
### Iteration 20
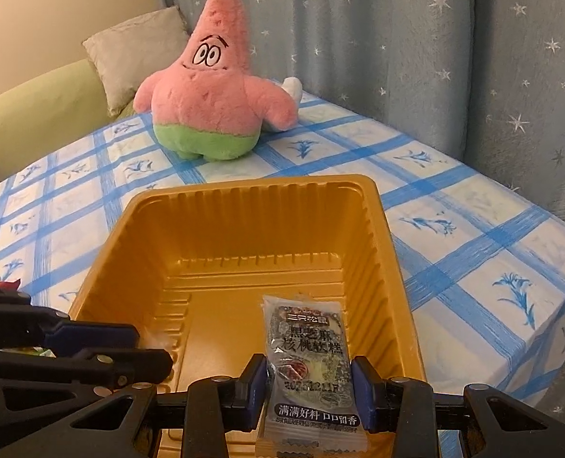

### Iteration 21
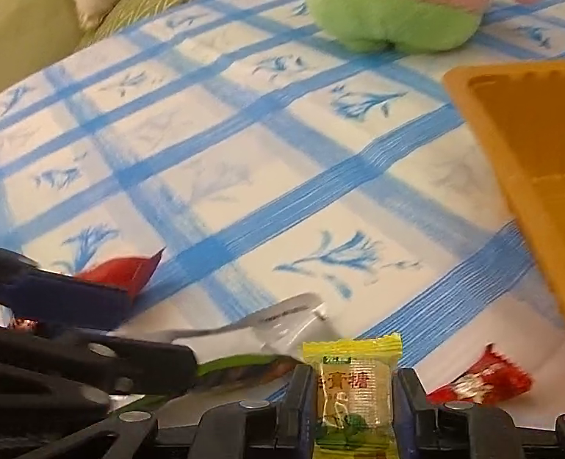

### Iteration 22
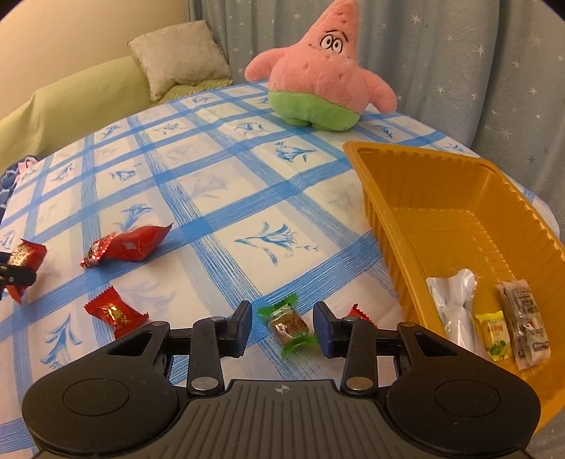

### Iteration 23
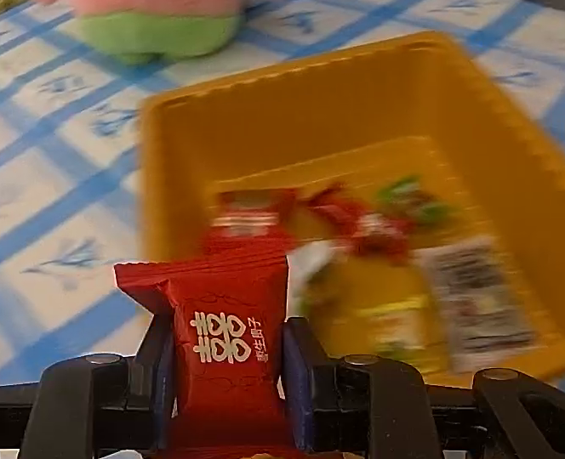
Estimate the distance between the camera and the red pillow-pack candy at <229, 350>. approx. 12.9cm
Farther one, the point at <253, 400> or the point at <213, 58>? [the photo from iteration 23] the point at <213, 58>
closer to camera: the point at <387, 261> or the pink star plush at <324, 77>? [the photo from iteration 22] the point at <387, 261>
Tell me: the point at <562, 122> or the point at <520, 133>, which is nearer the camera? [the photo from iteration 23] the point at <520, 133>
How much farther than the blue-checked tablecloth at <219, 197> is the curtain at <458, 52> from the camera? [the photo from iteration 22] approx. 4.5cm
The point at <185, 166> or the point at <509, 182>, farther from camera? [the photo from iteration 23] the point at <185, 166>
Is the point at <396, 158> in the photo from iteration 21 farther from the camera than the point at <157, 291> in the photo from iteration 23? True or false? true
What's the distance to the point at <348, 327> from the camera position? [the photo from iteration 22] approx. 9.3cm
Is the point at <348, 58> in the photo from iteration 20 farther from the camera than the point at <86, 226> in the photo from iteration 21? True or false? true
